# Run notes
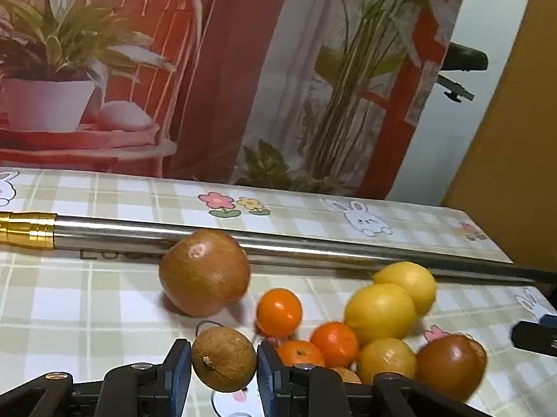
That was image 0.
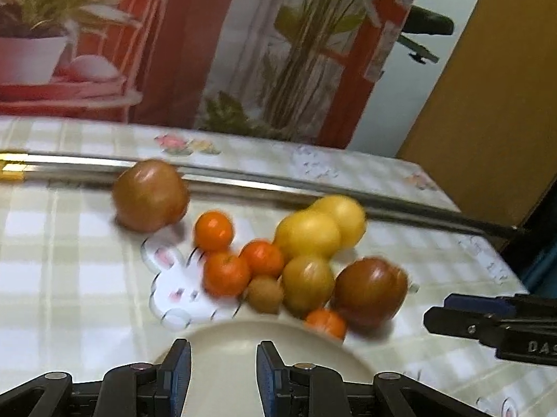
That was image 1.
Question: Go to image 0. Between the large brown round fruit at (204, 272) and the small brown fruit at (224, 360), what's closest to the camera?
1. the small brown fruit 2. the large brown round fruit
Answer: 1

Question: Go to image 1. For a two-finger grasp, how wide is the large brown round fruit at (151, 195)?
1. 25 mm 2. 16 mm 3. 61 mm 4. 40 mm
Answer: 3

